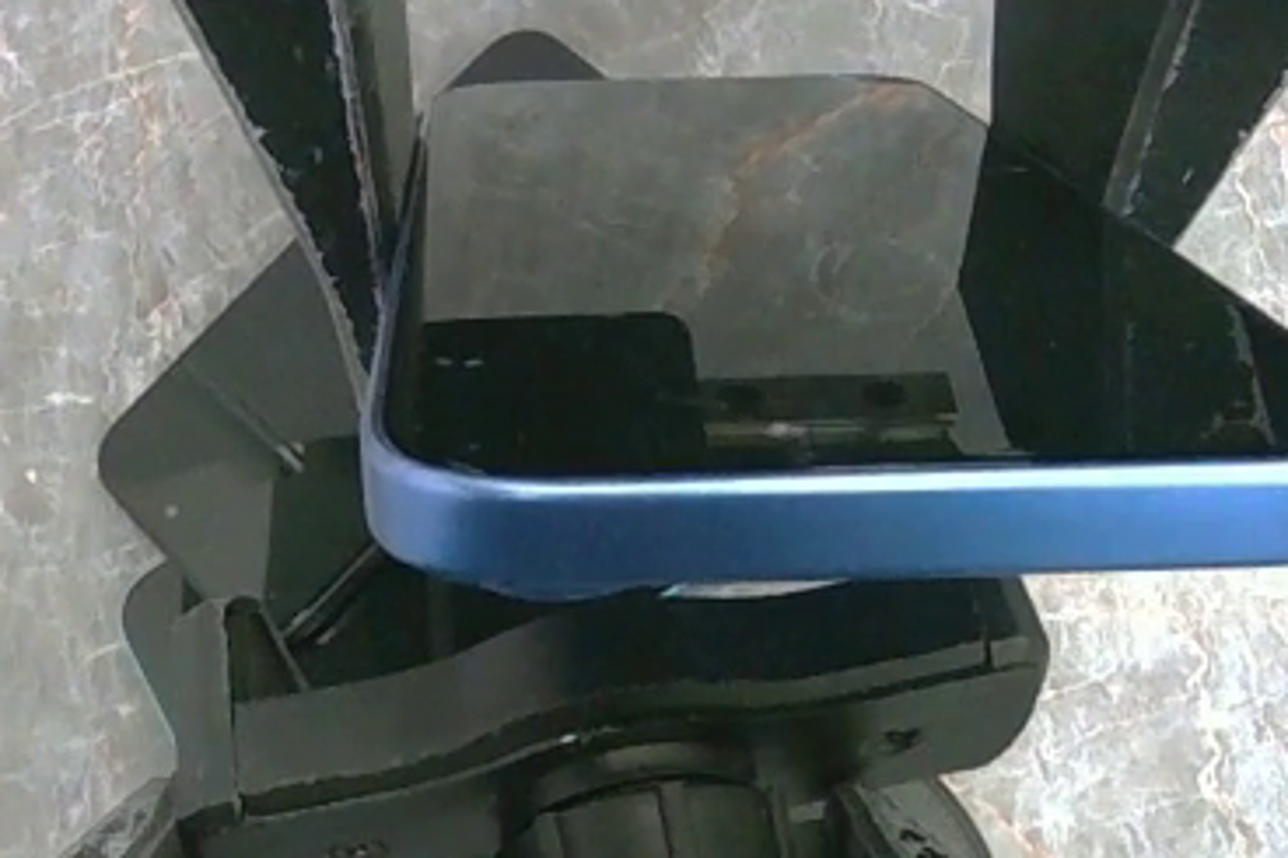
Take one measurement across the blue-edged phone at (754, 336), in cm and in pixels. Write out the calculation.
Actual size ≈ 6.8 cm
Edge pixels: (384, 341), (1287, 330)
Apparent size = √((1287 − 384)² + (341 − 330)²) = 903 px
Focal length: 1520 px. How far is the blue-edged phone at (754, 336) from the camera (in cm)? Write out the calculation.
Distance = focal length × actual size ÷ apparent size = 1520 × 6.8 ÷ 903 = 11.4 cm
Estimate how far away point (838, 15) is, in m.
0.345
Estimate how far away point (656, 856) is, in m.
0.125
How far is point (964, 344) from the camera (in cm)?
11.1
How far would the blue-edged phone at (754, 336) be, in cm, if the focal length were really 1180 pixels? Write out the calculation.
Distance = focal length × actual size ÷ apparent size = 1180 × 6.8 ÷ 903 = 8.9 cm
